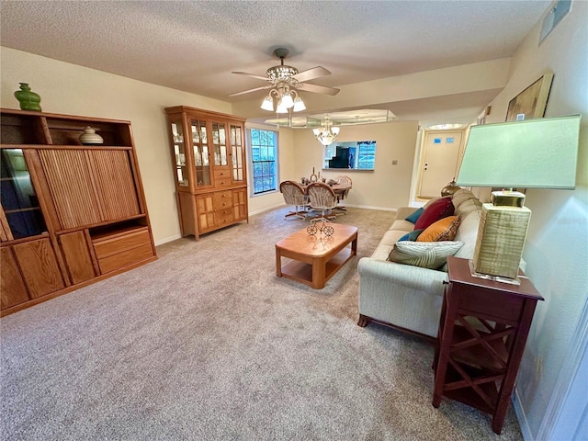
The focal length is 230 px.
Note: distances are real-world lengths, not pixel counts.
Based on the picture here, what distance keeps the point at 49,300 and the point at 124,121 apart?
2007 millimetres

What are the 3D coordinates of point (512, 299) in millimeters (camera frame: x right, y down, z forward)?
(961, 350, 1034)

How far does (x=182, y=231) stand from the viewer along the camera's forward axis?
4082 millimetres

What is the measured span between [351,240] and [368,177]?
12.2ft

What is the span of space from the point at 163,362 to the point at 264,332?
71 centimetres

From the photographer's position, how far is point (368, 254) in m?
3.29

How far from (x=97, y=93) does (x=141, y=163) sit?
3.01 ft

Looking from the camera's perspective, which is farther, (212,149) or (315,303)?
(212,149)

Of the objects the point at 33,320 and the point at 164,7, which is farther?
the point at 33,320

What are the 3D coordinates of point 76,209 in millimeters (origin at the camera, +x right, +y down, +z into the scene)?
(-2262, -110, 2443)

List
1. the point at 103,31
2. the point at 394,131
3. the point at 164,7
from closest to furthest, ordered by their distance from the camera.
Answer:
the point at 164,7
the point at 103,31
the point at 394,131

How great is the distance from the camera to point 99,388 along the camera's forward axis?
1.43 metres

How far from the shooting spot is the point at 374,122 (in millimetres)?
5512

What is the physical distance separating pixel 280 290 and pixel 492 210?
189cm

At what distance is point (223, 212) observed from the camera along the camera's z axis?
428 cm

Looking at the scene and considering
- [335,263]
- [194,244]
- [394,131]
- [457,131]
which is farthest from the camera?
[457,131]

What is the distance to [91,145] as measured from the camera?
2.60 m

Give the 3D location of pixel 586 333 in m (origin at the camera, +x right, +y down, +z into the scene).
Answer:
(1.08, 0.41, 0.86)

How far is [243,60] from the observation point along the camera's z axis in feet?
8.34

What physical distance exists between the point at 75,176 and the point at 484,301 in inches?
137

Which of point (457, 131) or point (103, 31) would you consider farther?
point (457, 131)

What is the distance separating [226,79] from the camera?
3195mm

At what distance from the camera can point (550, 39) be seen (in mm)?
1564
